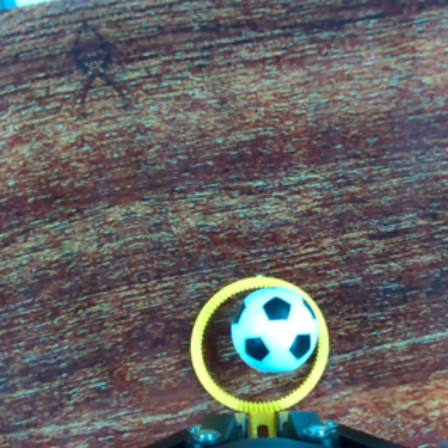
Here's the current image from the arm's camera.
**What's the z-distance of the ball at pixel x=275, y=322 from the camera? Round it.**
24 centimeters

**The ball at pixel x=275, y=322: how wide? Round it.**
3 centimeters

